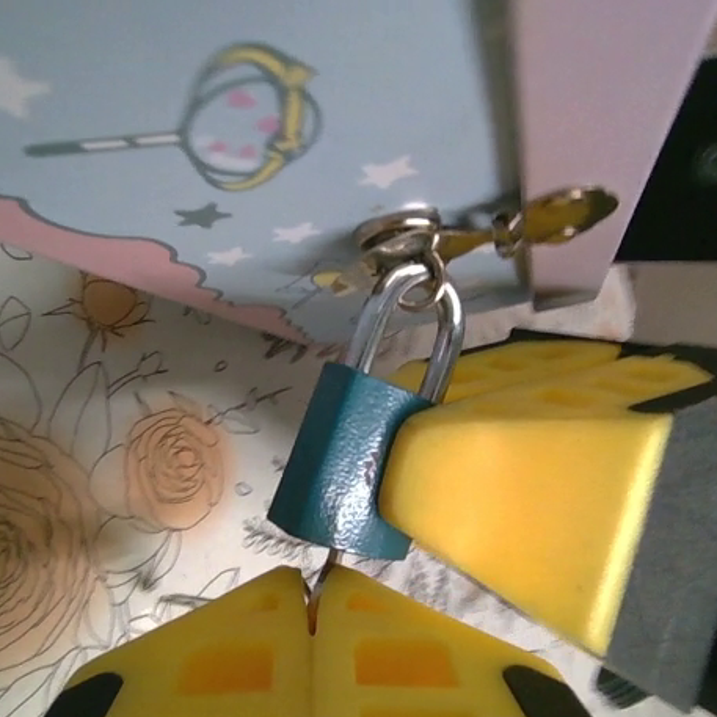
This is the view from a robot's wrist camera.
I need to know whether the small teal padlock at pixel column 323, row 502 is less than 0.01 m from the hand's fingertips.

no

